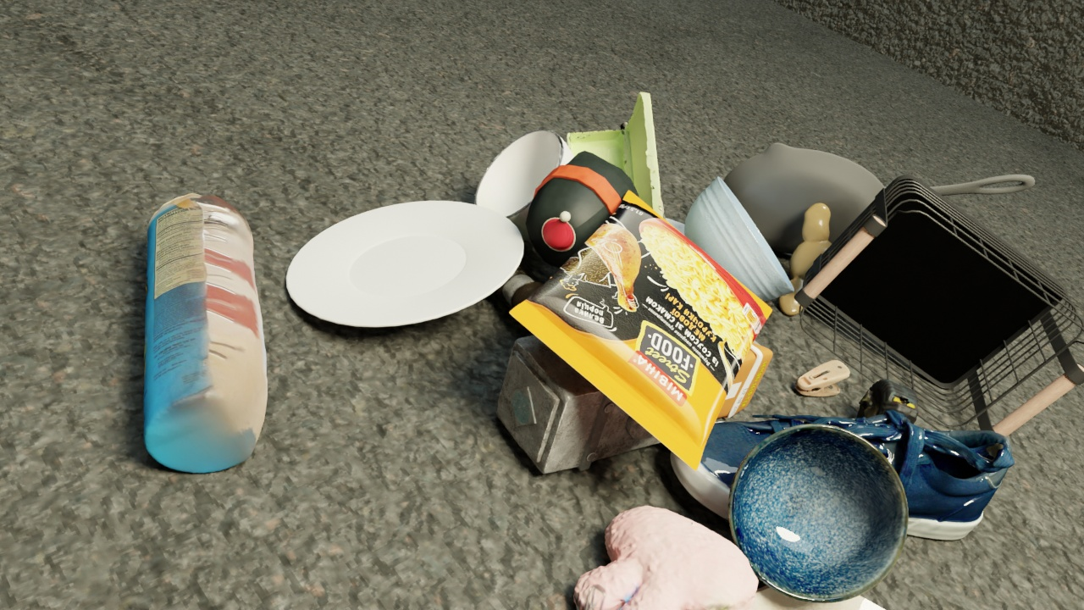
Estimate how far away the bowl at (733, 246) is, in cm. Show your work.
Opposite edges: (699, 194), (777, 298)
Physical size parallel to the image plane ≈ 14.5 cm
Size in pixels = √((777 - 699)² + (298 - 194)²) = 130 px
Focal length ≈ 780 px
Depth = focal length × physical size / size in pixels = 780 × 14.5 / 130 = 87.0 cm
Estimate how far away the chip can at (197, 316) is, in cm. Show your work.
Opposite edges: (206, 196), (204, 472)
Physical size parallel to the image plane ≈ 19.7 cm
Size in pixels = √((206 - 204)² + (472 - 196)²) = 276 px
Depth = focal length × physical size / size in pixels = 780 × 19.7 / 276 = 55.7 cm
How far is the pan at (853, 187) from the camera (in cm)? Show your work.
Opposite edges: (773, 250), (1033, 177)
Physical size parallel to the image plane ≈ 31.4 cm
Size in pixels = √((1033 - 773)² + (250 - 177)²) = 270 px
Depth = focal length × physical size / size in pixels = 780 × 31.4 / 270 = 90.7 cm
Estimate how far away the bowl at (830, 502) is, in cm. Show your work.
Opposite edges: (729, 513), (908, 513)
Physical size parallel to the image plane ≈ 12.3 cm
Size in pixels = 908 - 729 = 179 px
Depth = focal length × physical size / size in pixels = 780 × 12.3 / 179 = 53.6 cm
